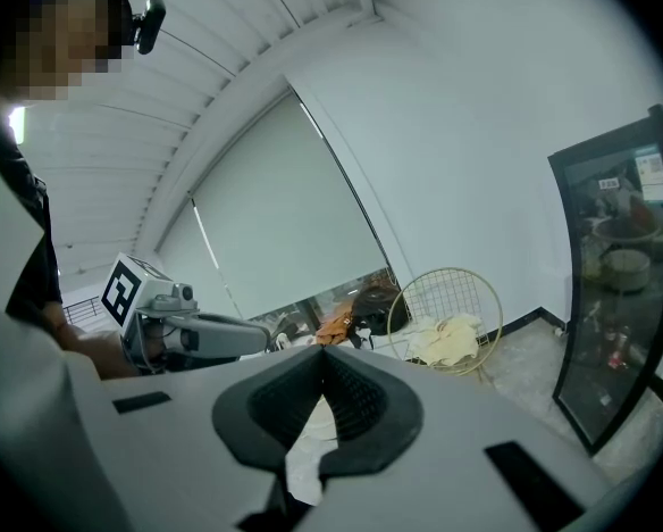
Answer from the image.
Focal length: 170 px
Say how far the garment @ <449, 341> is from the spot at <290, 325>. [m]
1.5 m.

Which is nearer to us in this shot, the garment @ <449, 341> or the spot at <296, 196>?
The garment @ <449, 341>.

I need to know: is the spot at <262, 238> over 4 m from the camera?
No.

